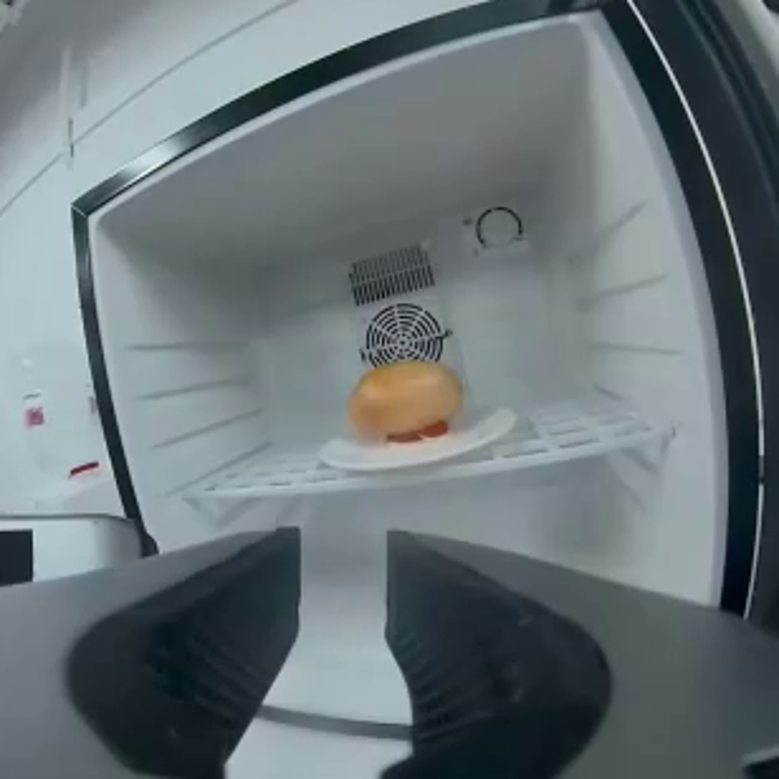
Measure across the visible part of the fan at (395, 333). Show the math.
Physical size ~ 8.8 cm
Opposite edges: (365, 333), (448, 333)
Size in pixels = 448 - 365 = 83 px
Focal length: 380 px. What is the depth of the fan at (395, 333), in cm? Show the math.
Depth = focal length * physical size / size in pixels = 380 * 8.8 / 83 = 40.3 cm
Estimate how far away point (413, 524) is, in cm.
40.4
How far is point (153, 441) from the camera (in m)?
0.28
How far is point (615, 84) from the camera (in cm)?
15.6
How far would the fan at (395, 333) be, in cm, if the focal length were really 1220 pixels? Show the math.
Depth = focal length * physical size / size in pixels = 1220 * 8.8 / 83 = 129.3 cm
